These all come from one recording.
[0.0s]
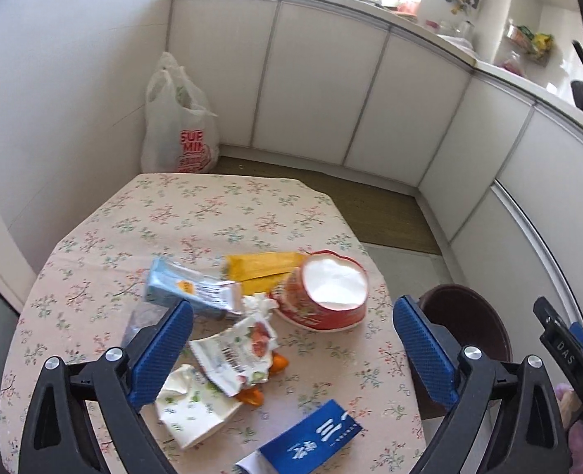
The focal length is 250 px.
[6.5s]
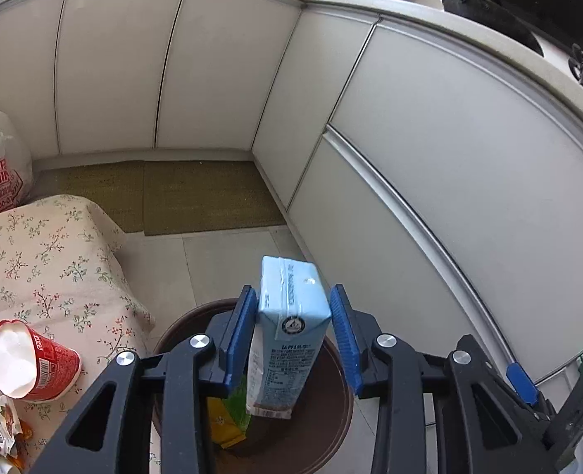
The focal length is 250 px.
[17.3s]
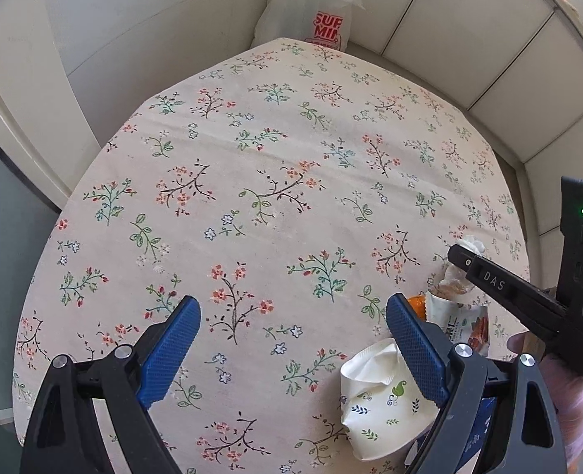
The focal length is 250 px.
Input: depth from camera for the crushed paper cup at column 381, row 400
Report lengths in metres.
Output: 0.154
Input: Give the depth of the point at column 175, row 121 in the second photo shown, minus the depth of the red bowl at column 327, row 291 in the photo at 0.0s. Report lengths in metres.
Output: 0.484
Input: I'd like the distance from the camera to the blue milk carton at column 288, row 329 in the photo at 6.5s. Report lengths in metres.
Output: 0.108
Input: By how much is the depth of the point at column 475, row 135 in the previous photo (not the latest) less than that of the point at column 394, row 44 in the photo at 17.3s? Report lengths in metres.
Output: 0.340
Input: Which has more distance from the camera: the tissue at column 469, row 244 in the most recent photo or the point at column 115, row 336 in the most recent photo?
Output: tissue at column 469, row 244 in the most recent photo
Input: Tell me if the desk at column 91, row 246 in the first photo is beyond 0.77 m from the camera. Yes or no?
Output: no
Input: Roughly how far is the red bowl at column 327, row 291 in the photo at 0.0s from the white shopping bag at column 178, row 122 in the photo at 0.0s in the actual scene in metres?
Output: 0.737
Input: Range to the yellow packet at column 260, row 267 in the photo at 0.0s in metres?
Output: 0.378
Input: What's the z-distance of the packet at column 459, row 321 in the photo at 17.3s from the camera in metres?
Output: 0.179
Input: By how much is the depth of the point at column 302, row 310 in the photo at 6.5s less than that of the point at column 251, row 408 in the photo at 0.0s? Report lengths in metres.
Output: 0.142
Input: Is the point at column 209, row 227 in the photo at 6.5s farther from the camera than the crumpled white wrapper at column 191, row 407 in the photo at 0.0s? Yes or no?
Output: yes
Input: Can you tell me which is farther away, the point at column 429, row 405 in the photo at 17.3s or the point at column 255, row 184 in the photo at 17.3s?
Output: point at column 255, row 184 in the photo at 17.3s
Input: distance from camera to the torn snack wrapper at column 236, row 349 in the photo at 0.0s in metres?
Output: 0.268
